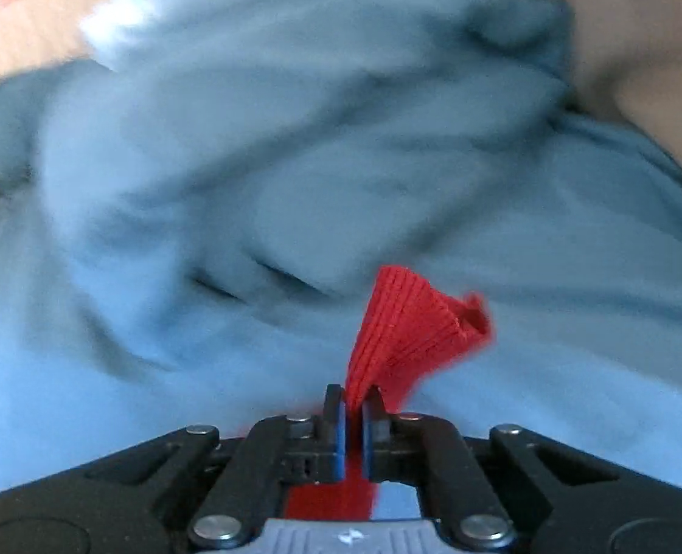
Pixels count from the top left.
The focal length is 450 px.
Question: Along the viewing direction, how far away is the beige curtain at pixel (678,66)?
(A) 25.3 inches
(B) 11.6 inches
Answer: B

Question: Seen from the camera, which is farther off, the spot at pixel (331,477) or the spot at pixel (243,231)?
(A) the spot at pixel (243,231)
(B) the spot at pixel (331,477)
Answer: A

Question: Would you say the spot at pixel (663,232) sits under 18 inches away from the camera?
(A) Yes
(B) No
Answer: A

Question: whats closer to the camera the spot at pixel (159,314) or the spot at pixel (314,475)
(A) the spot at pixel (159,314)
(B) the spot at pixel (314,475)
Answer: B

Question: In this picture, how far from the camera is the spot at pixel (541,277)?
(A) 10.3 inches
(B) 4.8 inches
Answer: A

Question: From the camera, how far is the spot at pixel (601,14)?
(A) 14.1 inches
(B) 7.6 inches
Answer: A

